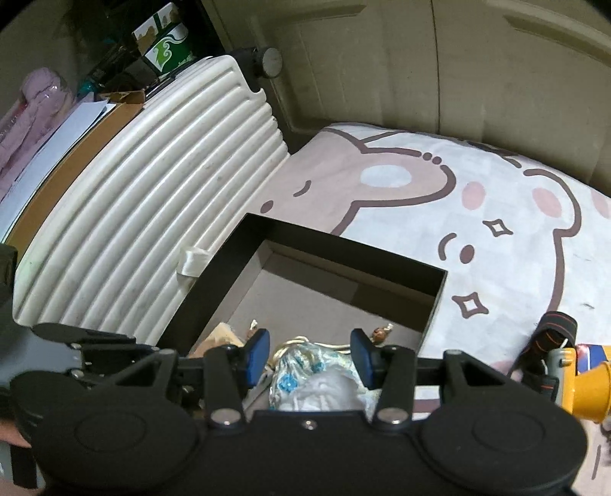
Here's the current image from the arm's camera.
**Question:** What depth would a depth sensor at the camera report for the point at (470, 287)? In cm, please. Number only.
**Answer:** 23.9

**Question:** I'm trying to tell which is farther from the camera, the point at (105, 440) or the point at (121, 299).
**Answer:** point at (121, 299)

**Question:** Give me the direct distance from the point at (459, 199) to the point at (394, 381). In cm, please. Number only.
**Answer:** 28.9

